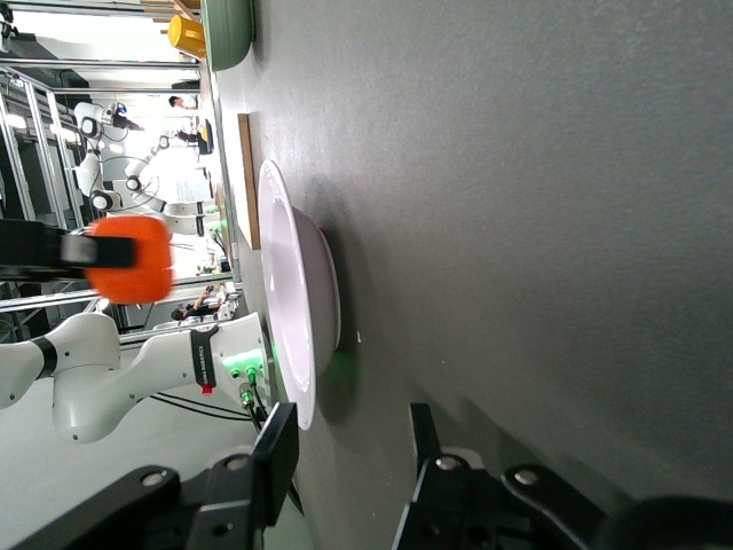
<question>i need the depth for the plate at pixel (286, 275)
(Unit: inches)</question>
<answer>16.8 inches</answer>
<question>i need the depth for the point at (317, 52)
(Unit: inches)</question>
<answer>11.8 inches</answer>
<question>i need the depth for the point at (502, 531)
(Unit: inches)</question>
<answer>4.1 inches</answer>
